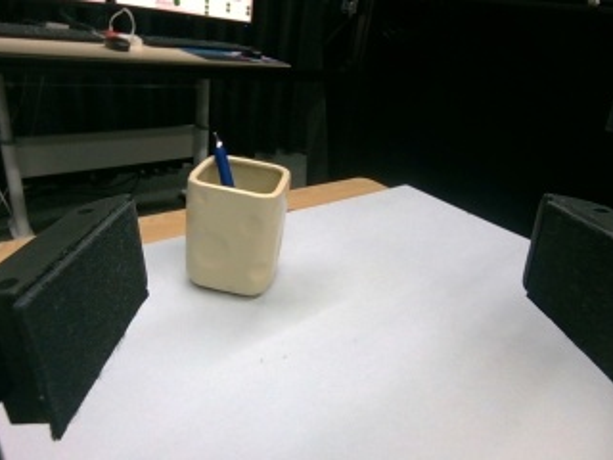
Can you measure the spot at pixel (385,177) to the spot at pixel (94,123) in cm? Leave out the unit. 137
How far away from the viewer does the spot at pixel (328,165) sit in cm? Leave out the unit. 167
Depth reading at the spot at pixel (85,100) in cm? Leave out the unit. 186
